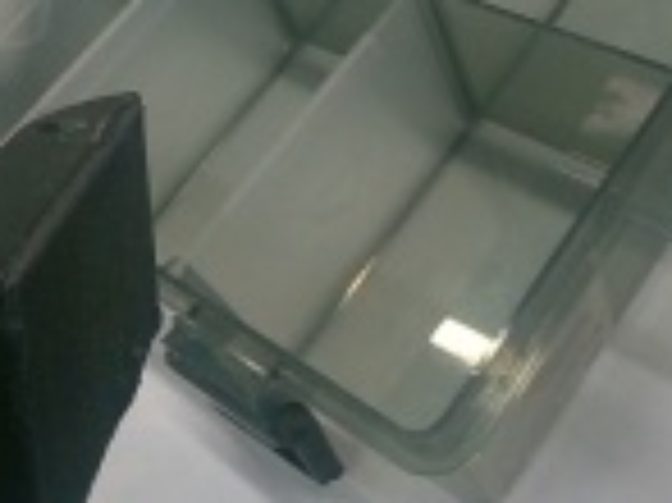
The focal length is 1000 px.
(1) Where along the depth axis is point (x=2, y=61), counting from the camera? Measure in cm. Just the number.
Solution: 22
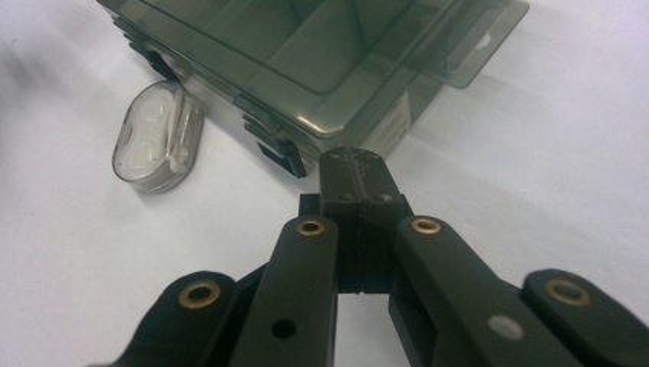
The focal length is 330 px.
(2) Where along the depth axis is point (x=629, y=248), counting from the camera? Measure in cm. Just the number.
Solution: 11
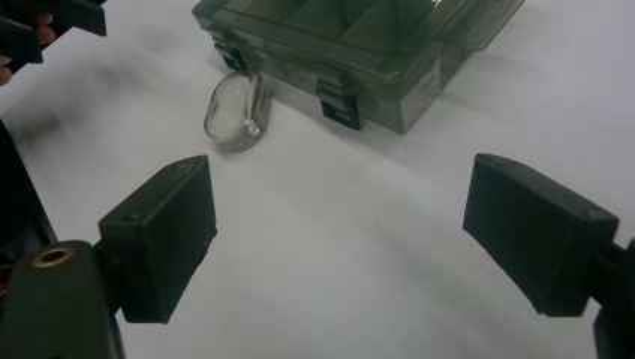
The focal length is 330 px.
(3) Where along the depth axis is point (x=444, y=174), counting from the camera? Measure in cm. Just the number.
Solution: 17
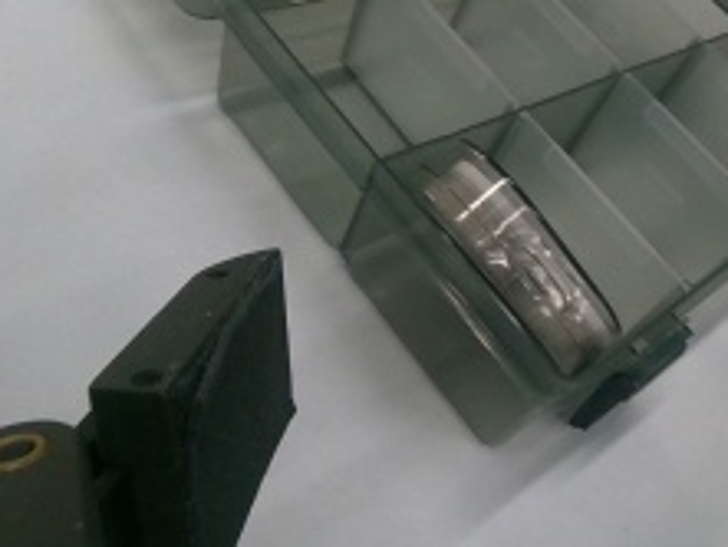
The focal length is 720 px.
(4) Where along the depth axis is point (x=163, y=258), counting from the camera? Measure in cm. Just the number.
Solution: 18
